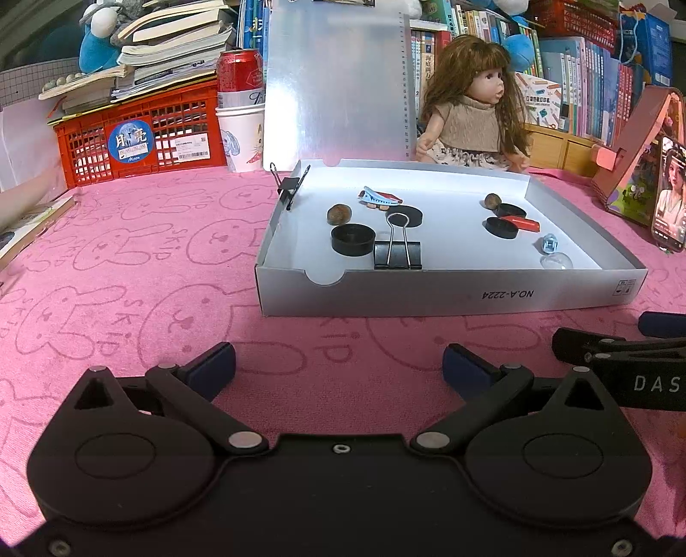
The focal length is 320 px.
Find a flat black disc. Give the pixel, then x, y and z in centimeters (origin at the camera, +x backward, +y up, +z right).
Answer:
(414, 216), at (-28.9, 4.9, 6.8)

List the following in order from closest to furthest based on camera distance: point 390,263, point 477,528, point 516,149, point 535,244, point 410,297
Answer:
1. point 477,528
2. point 410,297
3. point 390,263
4. point 535,244
5. point 516,149

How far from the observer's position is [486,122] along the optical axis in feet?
1.361

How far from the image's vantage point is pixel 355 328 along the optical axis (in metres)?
0.180

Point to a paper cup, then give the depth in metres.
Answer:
(242, 137), 0.414 metres

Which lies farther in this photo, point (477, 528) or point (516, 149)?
point (516, 149)

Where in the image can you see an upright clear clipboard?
[339,82]

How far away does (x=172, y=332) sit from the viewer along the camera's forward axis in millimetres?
171

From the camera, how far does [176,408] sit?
0.069 meters

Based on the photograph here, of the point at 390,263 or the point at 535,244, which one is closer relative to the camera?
the point at 390,263

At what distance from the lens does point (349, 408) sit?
137 millimetres

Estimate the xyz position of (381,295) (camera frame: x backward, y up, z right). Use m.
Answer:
(-0.177, -0.014, 0.023)

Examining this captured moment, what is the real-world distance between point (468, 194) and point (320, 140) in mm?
217

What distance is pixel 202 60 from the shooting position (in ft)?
1.232

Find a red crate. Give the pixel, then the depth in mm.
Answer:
[142,133], 441 mm

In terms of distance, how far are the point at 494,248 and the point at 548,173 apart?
400mm

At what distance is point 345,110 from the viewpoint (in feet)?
1.397

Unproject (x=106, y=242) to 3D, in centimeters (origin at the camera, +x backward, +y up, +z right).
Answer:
(-26.5, 2.8, -24.1)

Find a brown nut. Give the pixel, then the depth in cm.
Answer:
[339, 213], 27.4 cm

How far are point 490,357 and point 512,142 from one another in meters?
0.390

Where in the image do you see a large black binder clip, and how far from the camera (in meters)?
[398, 253], 0.228 meters

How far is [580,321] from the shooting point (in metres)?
0.179

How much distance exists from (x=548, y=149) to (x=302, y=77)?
475 mm
